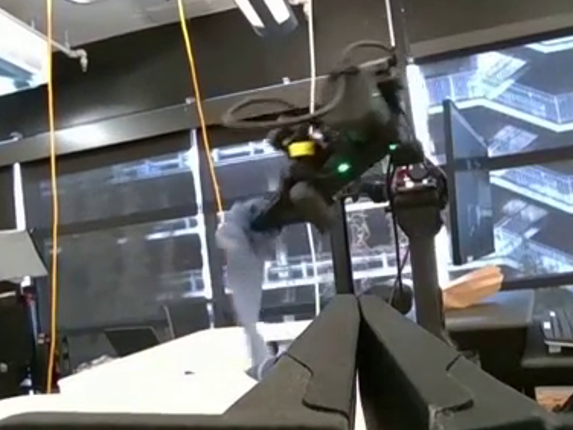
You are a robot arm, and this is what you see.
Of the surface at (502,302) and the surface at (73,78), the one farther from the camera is the surface at (73,78).
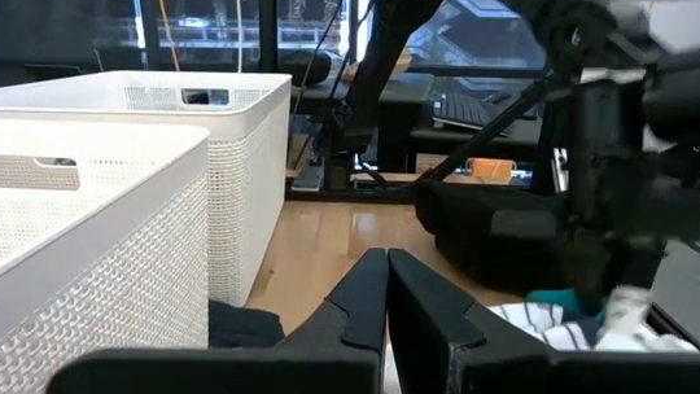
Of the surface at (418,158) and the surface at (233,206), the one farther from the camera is the surface at (418,158).
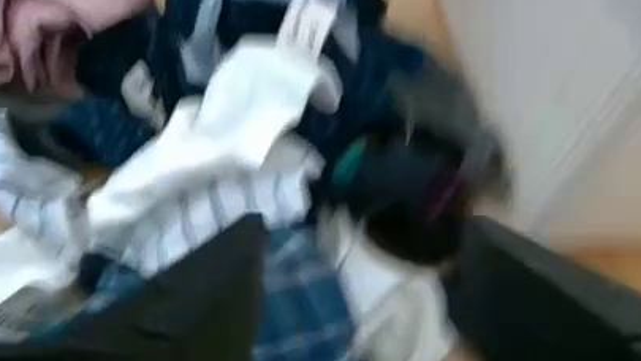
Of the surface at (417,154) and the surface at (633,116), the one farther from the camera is the surface at (417,154).
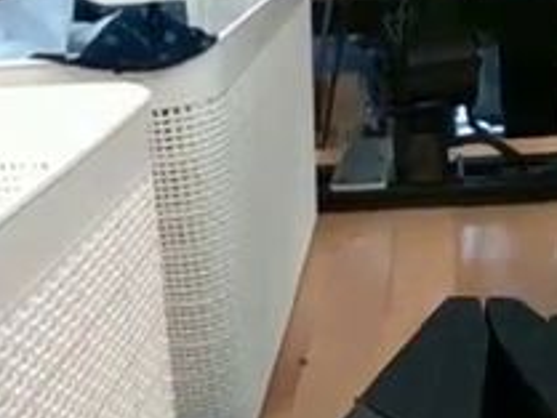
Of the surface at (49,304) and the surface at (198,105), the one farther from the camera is the surface at (198,105).
